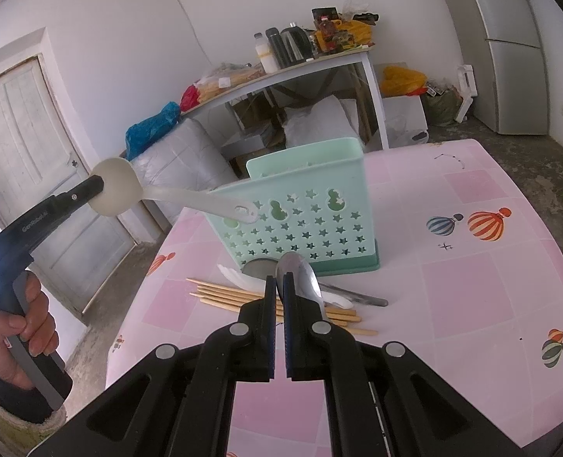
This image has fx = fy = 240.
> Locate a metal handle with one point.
358,298
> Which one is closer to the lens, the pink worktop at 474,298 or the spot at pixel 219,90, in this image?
the pink worktop at 474,298
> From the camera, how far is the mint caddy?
23.4 centimetres
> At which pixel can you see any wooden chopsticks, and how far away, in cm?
222,296, 31.4 centimetres
